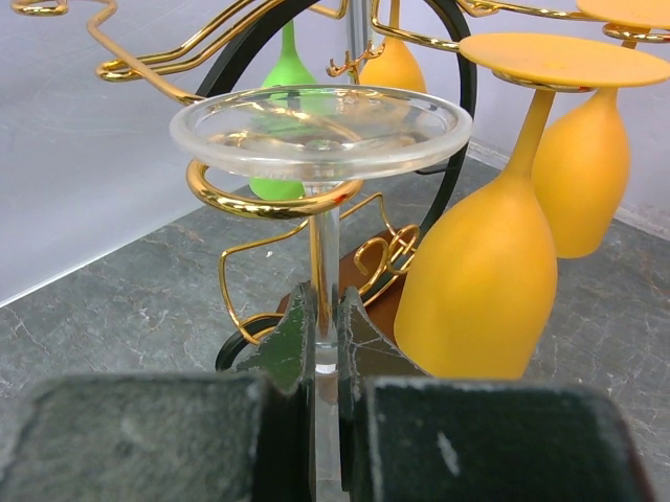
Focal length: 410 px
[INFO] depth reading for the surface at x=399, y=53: 15.1 in
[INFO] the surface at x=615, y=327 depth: 14.4 in
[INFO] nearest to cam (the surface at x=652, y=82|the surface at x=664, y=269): the surface at x=652, y=82
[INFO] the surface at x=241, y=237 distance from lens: 20.0 in
